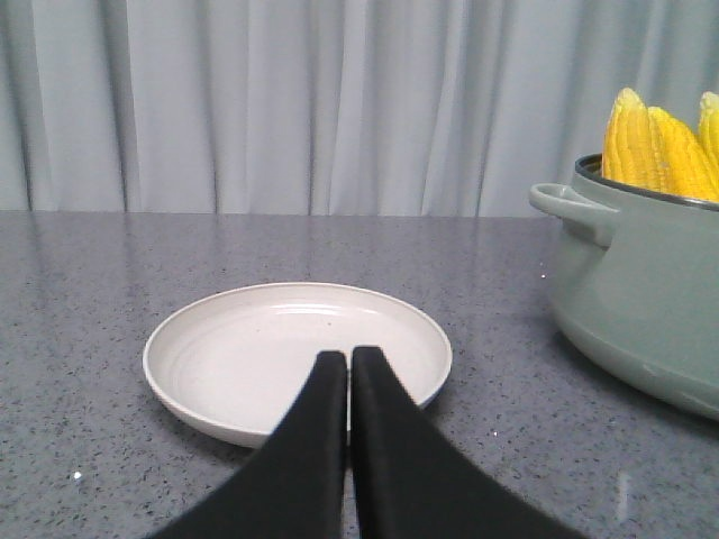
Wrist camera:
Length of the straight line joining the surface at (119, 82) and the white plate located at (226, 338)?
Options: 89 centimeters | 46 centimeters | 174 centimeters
46 centimeters
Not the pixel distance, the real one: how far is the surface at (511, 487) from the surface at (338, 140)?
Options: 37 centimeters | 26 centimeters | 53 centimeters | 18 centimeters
53 centimeters
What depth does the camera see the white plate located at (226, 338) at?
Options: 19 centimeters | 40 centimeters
40 centimeters
